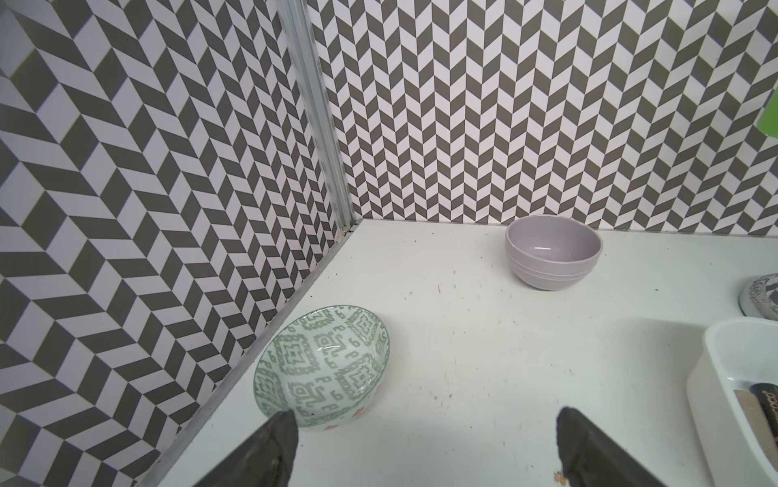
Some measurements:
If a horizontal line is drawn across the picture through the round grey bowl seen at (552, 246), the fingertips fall below it.
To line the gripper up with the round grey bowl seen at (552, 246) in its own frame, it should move 8.4 inches right and 3.2 inches down.
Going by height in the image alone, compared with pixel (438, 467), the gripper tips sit higher.
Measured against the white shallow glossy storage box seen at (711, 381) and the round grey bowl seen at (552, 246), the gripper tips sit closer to the white shallow glossy storage box.
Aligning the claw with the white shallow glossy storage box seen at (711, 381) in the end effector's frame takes 9.1 inches right and 3.3 inches down.
